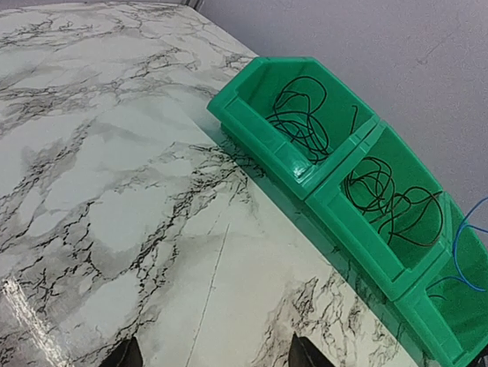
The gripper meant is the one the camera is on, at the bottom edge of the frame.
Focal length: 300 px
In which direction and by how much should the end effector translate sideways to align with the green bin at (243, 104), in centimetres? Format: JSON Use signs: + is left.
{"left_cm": -2.6}
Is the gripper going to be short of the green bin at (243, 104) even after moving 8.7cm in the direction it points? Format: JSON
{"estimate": true}
